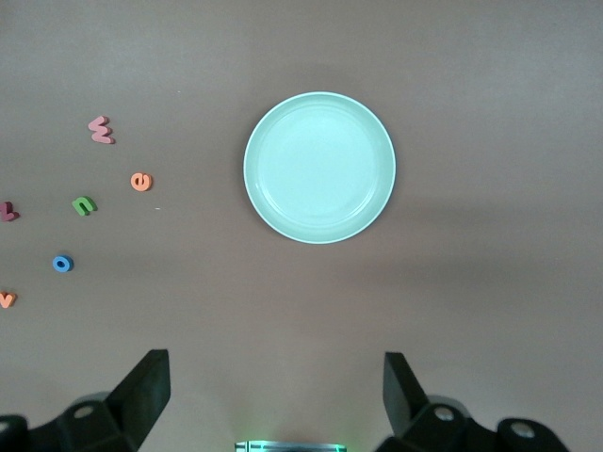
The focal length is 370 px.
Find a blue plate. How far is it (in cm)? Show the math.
Location: (318, 167)
Edge pixels: (244, 168), (395, 168)
Size in pixels = 395 - 244 = 151 px
True size ≈ 19.7 cm
Distance from the camera = focal length * true size / size in pixels = 370 * 19.7 / 151 = 48.3 cm
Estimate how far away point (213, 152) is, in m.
0.49
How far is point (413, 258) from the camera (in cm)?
53.1
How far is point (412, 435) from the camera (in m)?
0.10
